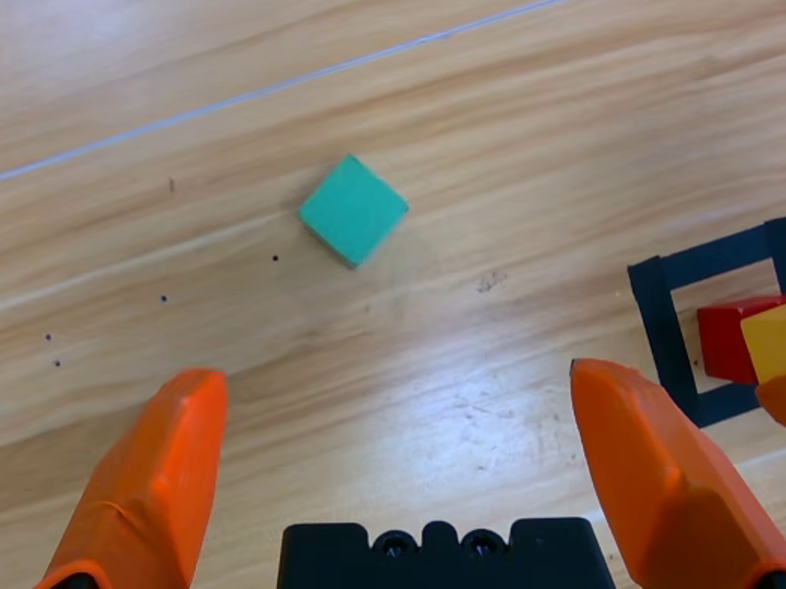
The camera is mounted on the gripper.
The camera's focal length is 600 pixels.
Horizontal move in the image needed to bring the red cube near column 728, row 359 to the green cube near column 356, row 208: left.
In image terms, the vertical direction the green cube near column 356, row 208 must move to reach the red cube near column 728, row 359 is down.
